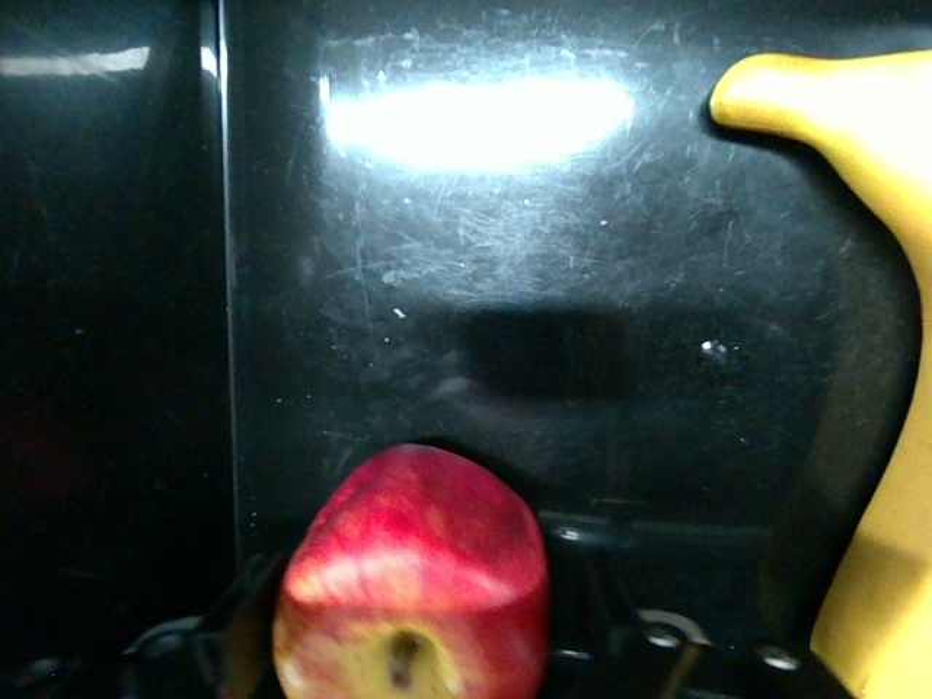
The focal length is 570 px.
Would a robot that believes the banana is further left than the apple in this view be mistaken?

yes

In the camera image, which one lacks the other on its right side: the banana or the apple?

the banana

